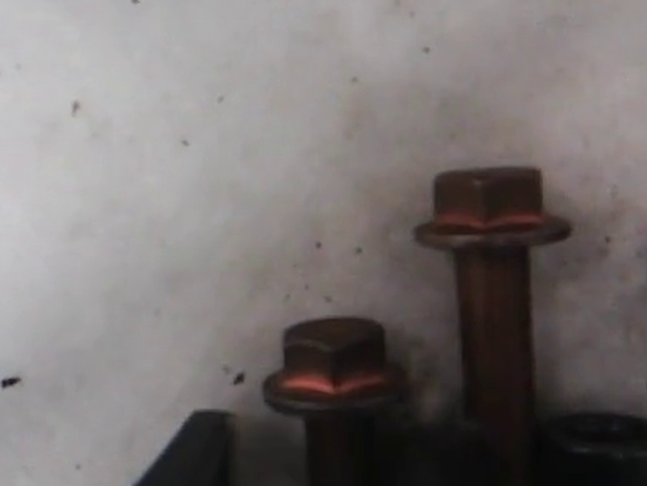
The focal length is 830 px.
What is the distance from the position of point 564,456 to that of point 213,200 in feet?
0.195

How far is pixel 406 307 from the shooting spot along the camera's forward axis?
12.1cm

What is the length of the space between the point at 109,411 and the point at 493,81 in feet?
0.245

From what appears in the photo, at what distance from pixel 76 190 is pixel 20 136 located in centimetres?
1.1

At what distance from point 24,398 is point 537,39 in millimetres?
92

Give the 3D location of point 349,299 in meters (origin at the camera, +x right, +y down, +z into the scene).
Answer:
(0.004, 0.008, 0.122)

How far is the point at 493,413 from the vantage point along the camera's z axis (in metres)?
0.109

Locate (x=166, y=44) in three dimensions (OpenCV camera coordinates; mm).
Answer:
(-23, -29, 120)

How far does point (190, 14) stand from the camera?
0.393 ft

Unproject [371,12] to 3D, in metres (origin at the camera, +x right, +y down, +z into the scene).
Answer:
(0.007, -0.033, 0.119)

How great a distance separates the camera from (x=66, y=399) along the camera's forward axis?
0.124 m

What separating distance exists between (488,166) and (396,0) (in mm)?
27

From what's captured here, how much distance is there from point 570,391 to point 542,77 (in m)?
0.045

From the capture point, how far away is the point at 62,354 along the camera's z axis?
124mm

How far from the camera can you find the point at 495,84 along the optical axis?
11.9 cm

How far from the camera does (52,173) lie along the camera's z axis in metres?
0.122

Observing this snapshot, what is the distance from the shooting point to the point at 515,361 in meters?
0.109

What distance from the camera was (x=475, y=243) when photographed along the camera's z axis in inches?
4.10
